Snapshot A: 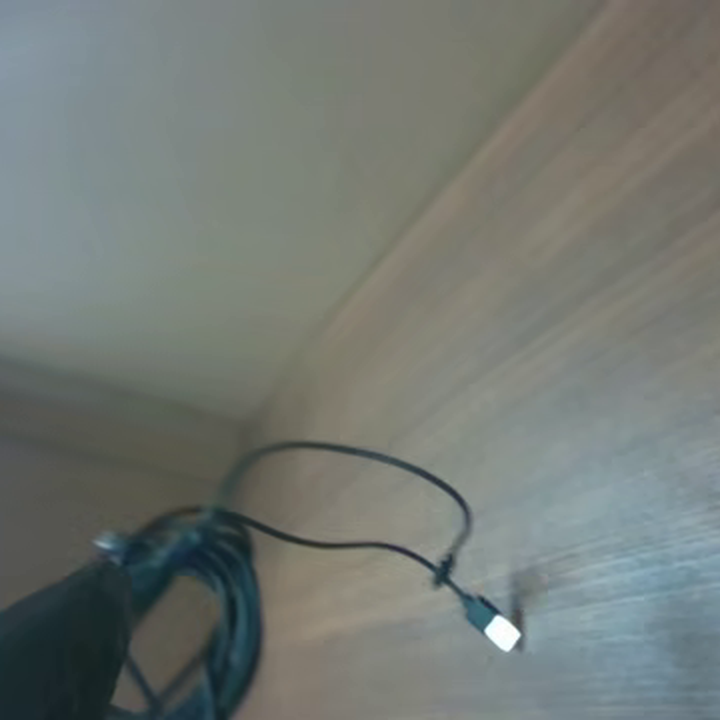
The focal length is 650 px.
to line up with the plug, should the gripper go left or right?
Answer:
right
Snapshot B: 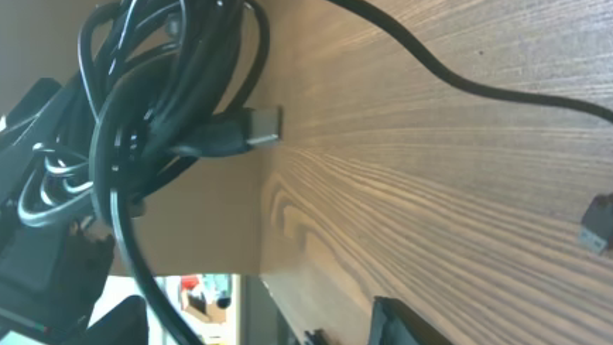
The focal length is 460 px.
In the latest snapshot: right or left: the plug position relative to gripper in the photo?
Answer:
right
